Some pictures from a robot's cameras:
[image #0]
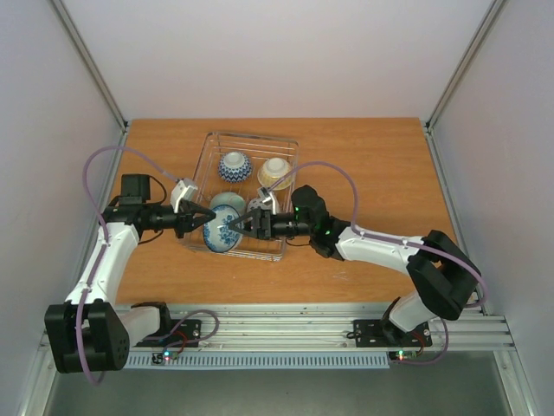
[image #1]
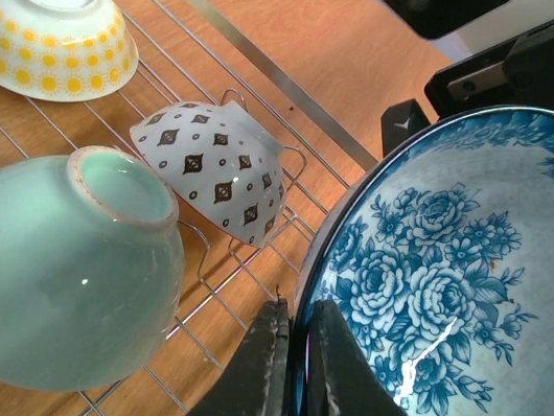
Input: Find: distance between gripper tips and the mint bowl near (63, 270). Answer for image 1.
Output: ~0.107 metres
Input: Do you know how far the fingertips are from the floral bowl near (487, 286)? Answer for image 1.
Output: ~0.089 metres
